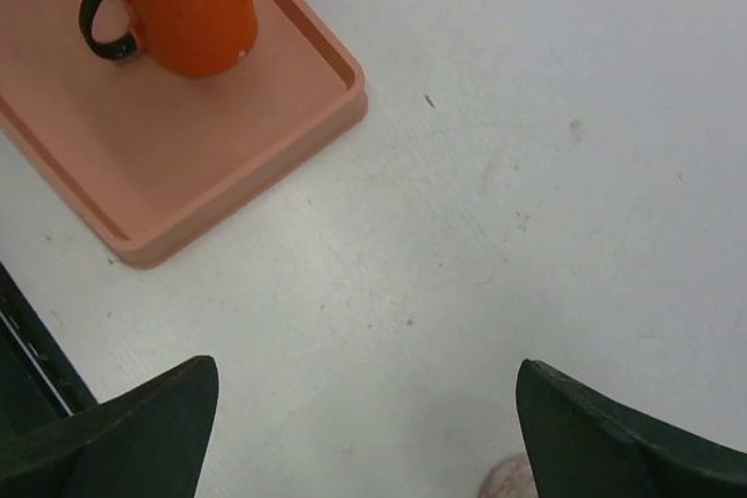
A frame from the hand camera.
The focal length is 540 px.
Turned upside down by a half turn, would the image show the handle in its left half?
No.
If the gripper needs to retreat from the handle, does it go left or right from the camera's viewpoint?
Right.
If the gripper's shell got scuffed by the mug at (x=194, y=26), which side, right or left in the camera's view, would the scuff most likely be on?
Left.
